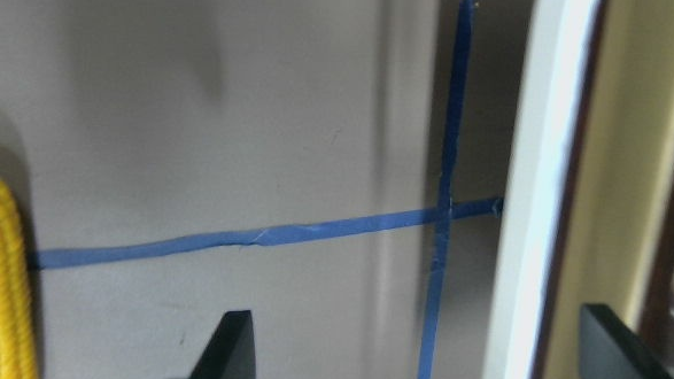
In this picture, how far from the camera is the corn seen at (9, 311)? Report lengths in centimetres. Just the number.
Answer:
19.8
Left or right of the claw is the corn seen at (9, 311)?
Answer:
left
